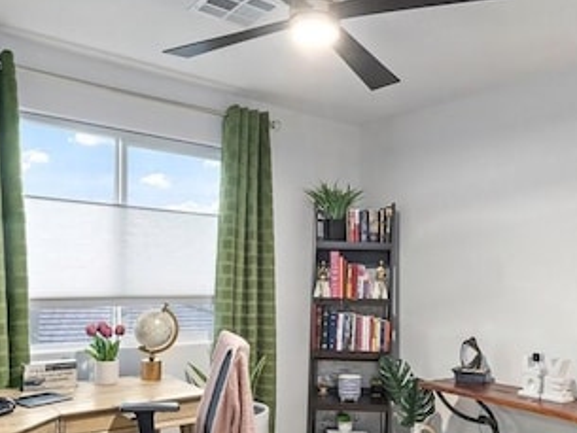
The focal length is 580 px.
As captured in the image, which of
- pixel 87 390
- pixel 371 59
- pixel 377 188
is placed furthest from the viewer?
pixel 377 188

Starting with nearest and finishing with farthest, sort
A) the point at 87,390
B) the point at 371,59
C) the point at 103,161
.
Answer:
the point at 371,59 < the point at 87,390 < the point at 103,161

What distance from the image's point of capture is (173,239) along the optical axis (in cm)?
353

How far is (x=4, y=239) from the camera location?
9.39 ft

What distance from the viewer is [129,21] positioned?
9.06ft

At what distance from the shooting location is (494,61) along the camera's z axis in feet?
9.83

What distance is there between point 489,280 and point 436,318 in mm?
473

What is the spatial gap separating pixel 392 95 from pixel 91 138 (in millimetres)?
1786

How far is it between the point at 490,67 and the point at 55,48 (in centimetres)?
226

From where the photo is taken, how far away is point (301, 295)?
13.0ft

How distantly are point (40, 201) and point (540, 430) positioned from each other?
9.58 ft

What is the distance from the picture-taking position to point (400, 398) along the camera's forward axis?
11.2 ft

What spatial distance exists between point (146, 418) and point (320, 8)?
1.65 metres

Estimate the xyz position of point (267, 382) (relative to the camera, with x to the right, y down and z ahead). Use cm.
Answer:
(-12, 104, 354)

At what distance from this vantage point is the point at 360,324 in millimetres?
3744

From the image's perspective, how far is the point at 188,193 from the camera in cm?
361

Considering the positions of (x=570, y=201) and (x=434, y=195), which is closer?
(x=570, y=201)

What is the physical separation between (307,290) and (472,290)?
3.71 feet

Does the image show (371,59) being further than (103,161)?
No

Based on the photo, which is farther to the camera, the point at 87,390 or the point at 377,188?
the point at 377,188

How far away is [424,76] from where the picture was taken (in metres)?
3.27

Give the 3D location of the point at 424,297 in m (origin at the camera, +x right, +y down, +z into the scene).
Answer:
(0.91, 0.54, 3.72)

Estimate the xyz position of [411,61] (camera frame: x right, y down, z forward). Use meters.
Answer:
(0.65, -0.81, 3.06)
